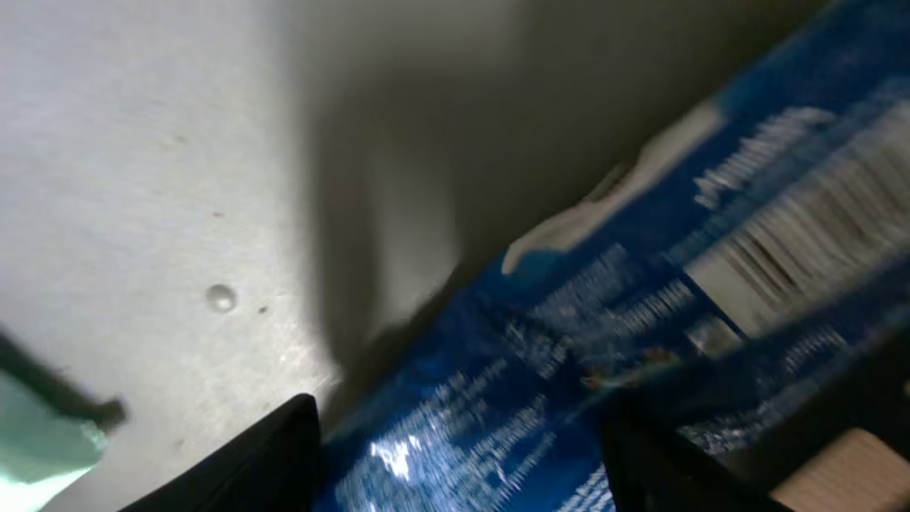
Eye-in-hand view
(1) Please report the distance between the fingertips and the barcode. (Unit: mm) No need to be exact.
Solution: The distance separating the barcode from the fingertips is 75 mm.
